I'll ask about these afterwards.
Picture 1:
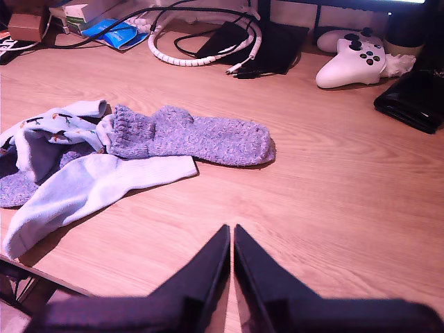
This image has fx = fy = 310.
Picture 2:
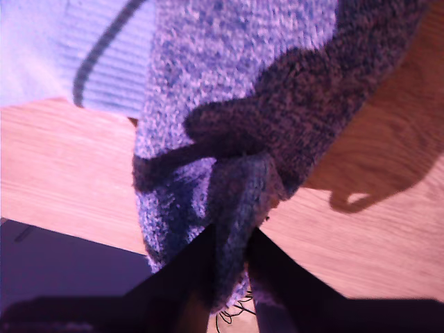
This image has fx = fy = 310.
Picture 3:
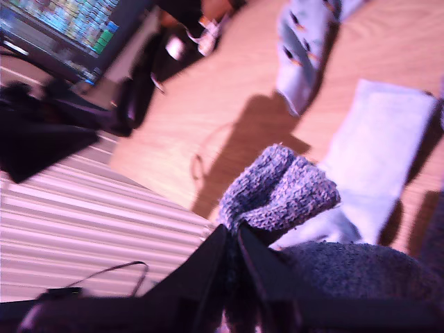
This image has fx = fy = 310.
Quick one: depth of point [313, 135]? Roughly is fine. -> 15 in.
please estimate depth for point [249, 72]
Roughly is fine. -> 21 in.
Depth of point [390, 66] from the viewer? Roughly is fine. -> 13 in.
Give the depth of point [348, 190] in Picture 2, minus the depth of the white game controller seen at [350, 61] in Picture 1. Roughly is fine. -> -13 in.
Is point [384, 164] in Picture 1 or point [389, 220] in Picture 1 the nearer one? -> Point [389, 220] in Picture 1.
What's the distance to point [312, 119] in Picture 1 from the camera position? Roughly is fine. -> 18 in.
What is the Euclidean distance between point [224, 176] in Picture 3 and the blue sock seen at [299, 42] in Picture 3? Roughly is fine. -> 8 in.
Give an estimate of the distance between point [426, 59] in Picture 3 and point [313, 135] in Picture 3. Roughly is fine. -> 5 in.
